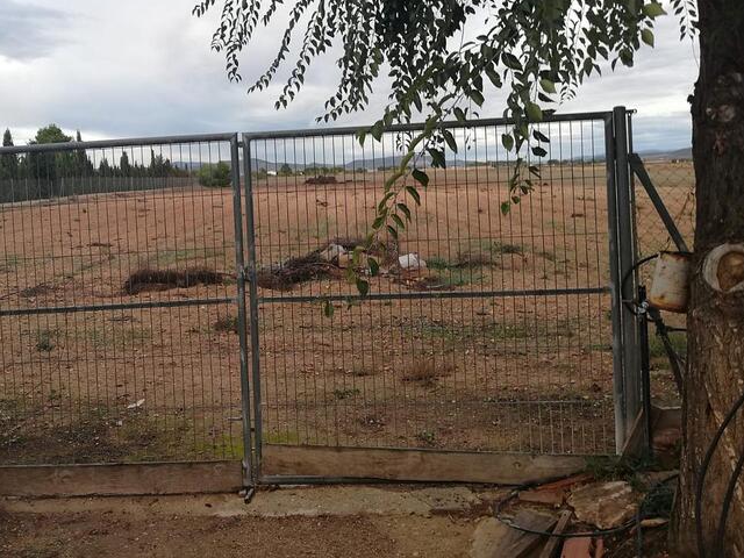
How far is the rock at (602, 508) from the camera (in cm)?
401.6
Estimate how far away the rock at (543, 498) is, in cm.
438.7
